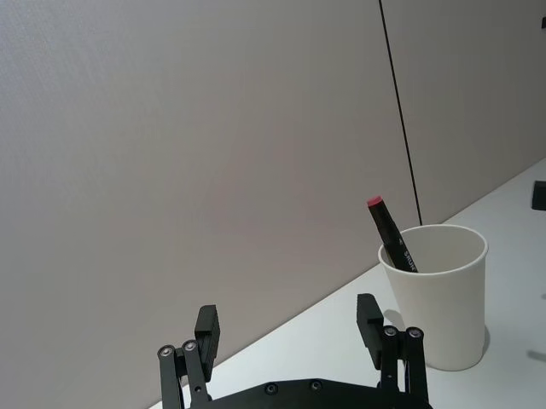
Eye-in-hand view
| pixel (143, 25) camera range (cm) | 31.7 |
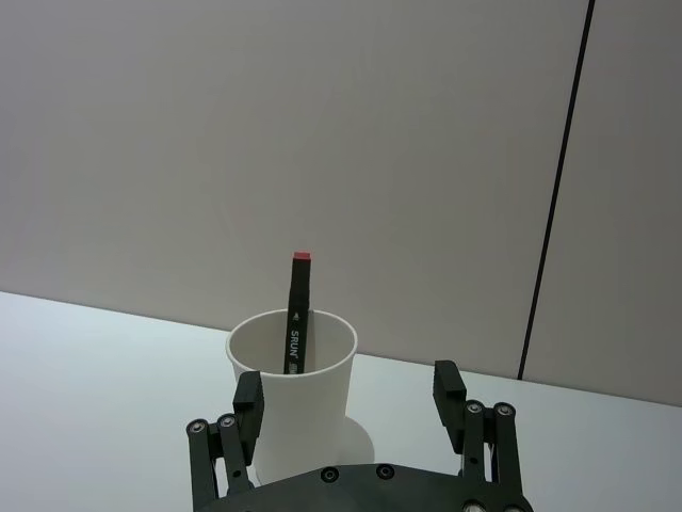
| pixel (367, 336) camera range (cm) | 45.5 |
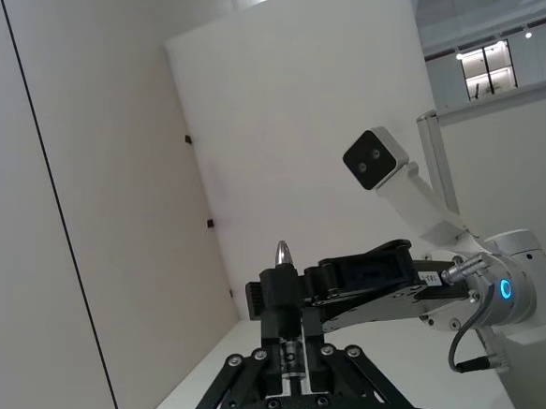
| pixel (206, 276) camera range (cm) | 83.4 |
